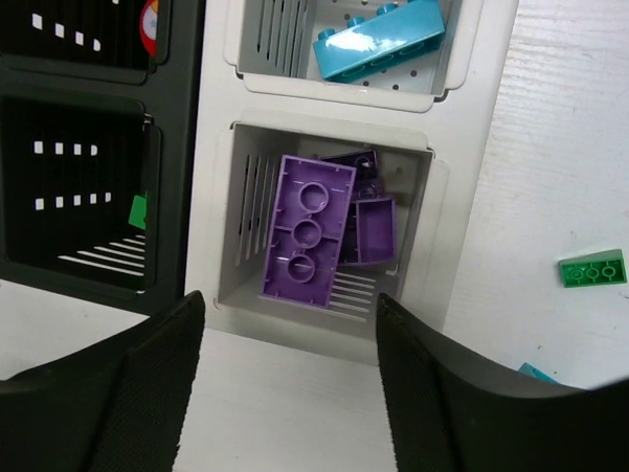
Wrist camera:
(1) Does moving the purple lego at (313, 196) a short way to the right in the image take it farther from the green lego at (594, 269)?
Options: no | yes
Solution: no
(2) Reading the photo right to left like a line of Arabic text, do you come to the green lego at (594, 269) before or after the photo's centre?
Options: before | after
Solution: before
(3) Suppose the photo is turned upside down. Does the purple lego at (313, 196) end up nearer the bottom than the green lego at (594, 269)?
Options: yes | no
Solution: yes
